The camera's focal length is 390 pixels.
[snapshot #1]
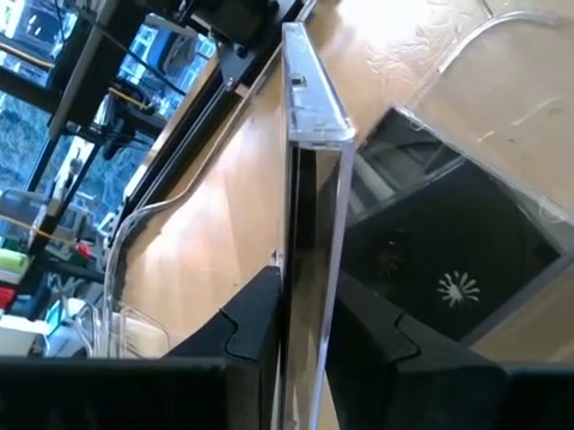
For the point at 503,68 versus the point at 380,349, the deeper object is the point at 503,68.
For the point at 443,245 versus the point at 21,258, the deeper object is the point at 21,258.
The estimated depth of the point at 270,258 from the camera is 294 millimeters.
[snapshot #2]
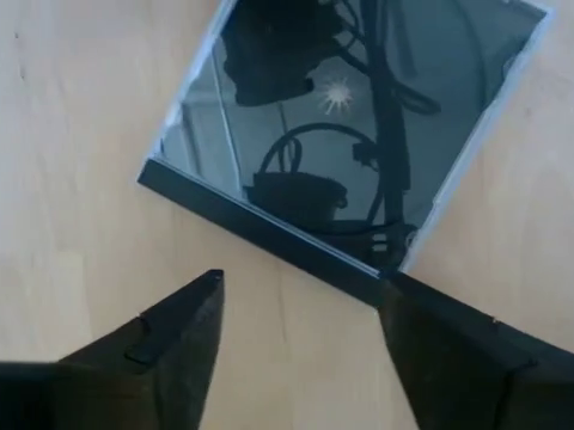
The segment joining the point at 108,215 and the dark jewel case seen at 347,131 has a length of 122 millimeters.
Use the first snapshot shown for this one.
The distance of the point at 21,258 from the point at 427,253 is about 2467 millimeters.
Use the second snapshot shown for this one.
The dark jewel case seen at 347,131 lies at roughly 182 millimeters from the camera.
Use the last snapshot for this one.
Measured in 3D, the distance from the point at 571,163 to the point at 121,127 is 213 millimeters.
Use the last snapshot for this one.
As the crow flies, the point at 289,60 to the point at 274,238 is 83 millimeters.
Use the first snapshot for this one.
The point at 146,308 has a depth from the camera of 441 millimeters.
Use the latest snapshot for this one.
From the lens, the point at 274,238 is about 183 millimeters away.
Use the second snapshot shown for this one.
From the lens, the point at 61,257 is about 183 millimeters away.
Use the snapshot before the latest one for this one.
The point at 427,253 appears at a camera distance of 189 millimeters.
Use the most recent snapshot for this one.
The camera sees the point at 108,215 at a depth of 183 millimeters.
